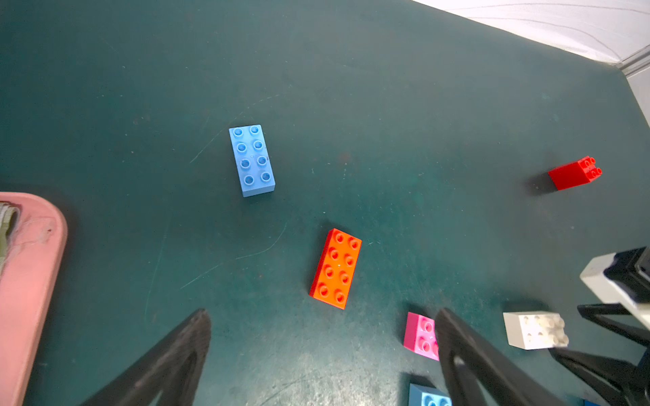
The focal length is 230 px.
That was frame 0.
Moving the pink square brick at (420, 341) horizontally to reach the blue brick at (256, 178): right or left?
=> left
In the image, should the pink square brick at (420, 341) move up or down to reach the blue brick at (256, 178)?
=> up
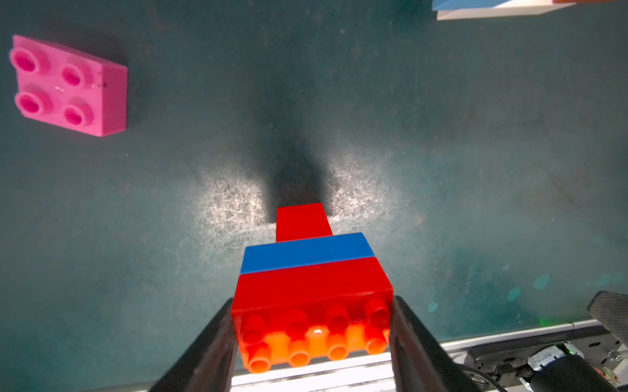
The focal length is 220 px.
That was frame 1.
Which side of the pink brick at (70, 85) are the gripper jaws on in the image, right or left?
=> right
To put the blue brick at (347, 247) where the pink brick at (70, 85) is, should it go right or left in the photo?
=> left
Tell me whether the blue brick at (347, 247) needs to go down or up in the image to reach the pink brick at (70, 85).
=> up
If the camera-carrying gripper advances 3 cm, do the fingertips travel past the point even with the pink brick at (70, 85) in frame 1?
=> no
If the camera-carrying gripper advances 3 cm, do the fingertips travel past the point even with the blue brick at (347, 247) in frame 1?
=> yes
